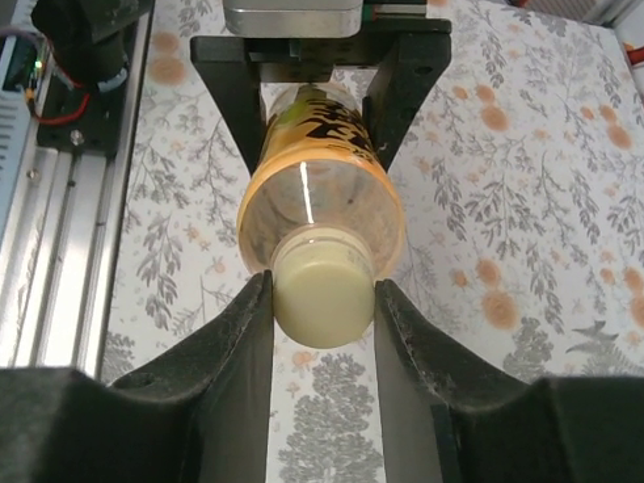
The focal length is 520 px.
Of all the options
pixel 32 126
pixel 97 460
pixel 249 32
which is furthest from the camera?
pixel 32 126

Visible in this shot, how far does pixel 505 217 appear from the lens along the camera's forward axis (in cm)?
59.5

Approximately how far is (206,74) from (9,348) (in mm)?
318

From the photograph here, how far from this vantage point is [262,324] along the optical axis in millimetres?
105

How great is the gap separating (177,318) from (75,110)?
0.225 meters

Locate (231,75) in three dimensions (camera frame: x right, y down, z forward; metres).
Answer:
(-0.037, -0.068, 0.209)

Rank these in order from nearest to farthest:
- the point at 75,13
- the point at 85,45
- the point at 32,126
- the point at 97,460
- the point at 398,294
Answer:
1. the point at 97,460
2. the point at 398,294
3. the point at 75,13
4. the point at 85,45
5. the point at 32,126

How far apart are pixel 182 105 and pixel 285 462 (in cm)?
36.2

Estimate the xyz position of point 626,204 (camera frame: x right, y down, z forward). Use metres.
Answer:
(0.397, -0.049, 0.659)

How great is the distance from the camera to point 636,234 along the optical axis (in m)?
0.641

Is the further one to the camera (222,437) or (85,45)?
(85,45)

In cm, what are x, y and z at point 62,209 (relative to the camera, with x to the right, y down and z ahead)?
(-23.2, -2.9, 46.3)

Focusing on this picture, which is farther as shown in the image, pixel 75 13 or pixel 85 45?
pixel 85 45

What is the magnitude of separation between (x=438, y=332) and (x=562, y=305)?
1.726ft

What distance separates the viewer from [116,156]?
0.501 m

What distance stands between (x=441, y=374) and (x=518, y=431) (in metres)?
0.041

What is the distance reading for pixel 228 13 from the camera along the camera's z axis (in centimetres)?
15.1

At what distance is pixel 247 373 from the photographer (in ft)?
0.264

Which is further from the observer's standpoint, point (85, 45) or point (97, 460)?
point (85, 45)

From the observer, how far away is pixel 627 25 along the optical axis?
2.767 ft

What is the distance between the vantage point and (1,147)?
47.0 cm

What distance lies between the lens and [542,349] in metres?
0.534
